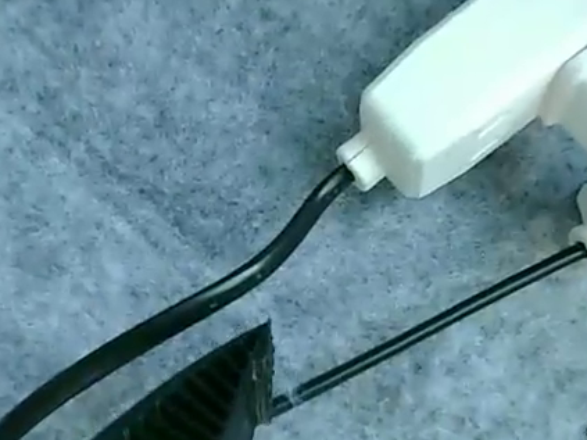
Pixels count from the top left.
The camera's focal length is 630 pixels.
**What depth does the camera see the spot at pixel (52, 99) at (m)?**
0.134 meters, roughly.

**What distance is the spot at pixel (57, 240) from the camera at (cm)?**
Approximately 13.5 centimeters.

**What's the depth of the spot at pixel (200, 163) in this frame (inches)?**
5.4 inches.

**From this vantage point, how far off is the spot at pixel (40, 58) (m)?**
0.133 meters, roughly.

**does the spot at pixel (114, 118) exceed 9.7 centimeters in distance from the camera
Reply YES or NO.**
YES.

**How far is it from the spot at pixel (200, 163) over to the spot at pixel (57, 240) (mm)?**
Close to 35 millimeters.

